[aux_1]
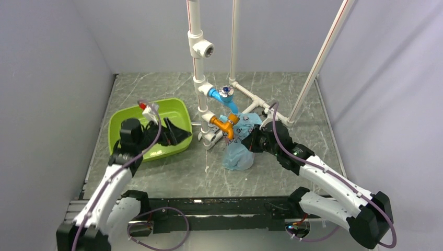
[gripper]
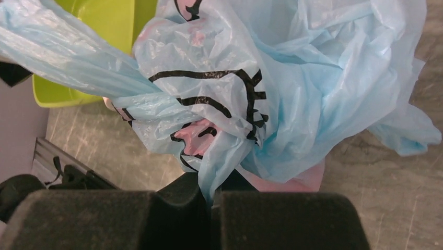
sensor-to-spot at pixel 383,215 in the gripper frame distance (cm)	22.5
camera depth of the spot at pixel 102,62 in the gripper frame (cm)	10.6
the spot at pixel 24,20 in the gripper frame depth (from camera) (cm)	10.5
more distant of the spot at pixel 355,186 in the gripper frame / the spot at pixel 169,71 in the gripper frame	spot at pixel 355,186 in the gripper frame
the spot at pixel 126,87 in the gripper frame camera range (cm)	11.0
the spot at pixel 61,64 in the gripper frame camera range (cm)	10.6
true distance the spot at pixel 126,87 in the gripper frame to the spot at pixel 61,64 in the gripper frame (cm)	3.1
